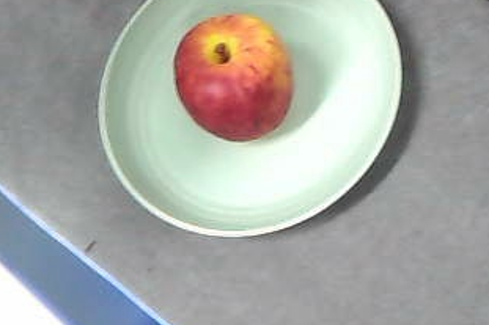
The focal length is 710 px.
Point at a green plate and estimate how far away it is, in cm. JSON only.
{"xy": [343, 80], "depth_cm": 46.2}
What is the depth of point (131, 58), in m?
0.484
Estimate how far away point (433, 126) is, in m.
0.450
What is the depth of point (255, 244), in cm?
45.6
